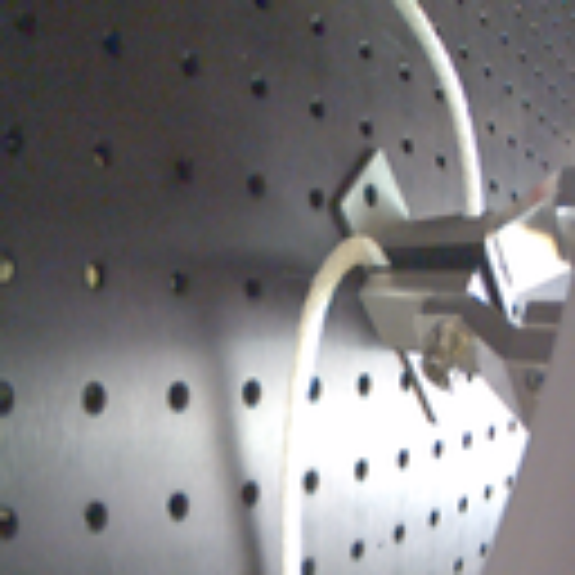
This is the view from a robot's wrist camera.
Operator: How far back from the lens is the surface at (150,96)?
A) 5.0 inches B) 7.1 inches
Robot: A
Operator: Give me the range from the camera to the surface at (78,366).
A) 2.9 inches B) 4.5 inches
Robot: B
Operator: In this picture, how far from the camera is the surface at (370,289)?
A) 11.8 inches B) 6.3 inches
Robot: B
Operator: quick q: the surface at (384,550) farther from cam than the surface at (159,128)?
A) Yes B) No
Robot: A
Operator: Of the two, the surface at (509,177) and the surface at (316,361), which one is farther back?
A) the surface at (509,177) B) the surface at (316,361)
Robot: A
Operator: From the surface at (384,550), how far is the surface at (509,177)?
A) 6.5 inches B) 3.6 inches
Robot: A
